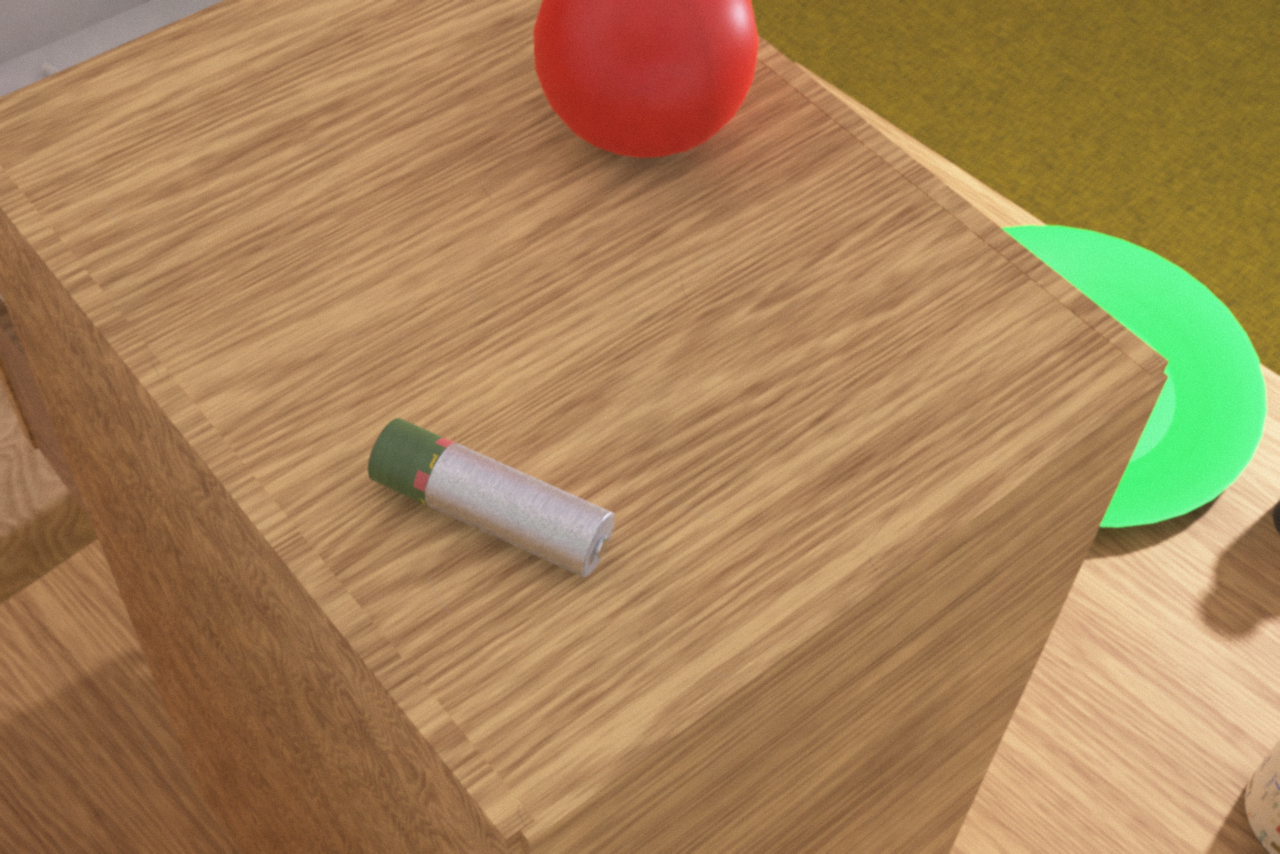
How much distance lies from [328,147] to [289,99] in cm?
2.7

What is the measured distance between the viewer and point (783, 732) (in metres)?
0.468

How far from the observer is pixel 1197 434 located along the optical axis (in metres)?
1.084

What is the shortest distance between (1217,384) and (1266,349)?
99.0 centimetres

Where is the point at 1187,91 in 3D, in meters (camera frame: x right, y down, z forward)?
(0.754, -0.462, 2.302)

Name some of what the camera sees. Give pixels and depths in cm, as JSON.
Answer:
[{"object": "battery", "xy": [491, 496], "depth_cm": 43.1}]

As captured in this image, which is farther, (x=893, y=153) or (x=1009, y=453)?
(x=893, y=153)

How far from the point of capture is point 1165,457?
42.31 inches

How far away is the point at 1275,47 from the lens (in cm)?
236.6

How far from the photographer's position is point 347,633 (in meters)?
0.424

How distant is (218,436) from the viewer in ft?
1.509

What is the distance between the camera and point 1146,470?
1.068m

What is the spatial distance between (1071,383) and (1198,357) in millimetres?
688

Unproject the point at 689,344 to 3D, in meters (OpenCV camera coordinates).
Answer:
(0.014, -0.024, 0.487)

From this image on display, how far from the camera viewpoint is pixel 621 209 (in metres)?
0.519

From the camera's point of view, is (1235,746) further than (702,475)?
Yes

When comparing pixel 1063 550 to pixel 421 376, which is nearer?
pixel 421 376

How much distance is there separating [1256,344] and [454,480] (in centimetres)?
178.3
